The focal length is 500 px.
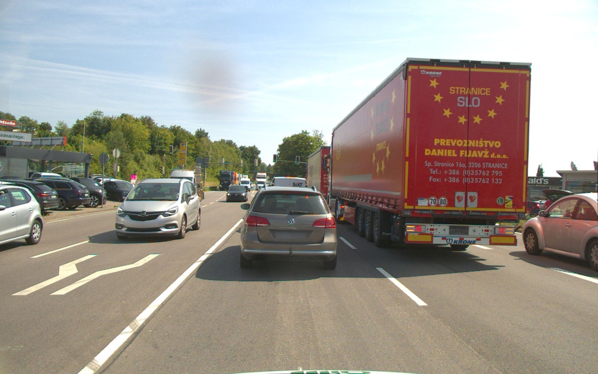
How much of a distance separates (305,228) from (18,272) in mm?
5029

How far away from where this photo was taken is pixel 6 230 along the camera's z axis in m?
11.1

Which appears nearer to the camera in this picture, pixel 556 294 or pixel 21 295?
pixel 21 295

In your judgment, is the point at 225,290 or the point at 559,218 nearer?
the point at 225,290

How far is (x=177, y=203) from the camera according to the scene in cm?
1451

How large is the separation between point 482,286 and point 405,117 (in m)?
3.72

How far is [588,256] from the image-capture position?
1025cm

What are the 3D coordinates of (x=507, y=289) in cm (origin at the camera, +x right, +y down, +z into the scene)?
(311, 154, 770)

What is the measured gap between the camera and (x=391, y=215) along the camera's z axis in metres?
12.6

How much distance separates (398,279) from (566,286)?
2.68m

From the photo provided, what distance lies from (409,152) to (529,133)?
2.48m

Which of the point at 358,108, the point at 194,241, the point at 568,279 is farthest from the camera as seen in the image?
the point at 358,108

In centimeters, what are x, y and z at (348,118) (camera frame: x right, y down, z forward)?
(164, -231, 1860)

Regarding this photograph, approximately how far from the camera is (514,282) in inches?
324

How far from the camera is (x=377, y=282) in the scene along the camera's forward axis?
7.94 meters

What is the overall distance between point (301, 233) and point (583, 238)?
6.14m

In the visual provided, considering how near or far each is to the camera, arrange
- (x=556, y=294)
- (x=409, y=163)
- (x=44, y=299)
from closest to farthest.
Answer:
(x=44, y=299), (x=556, y=294), (x=409, y=163)

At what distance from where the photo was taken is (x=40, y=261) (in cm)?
986

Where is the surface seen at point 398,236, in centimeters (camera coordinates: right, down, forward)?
(198, 105, 1056)

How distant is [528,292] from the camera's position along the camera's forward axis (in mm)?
7475

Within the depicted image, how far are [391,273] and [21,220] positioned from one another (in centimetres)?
864

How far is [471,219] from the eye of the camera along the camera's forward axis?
38.3ft

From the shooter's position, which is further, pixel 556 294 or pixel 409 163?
pixel 409 163
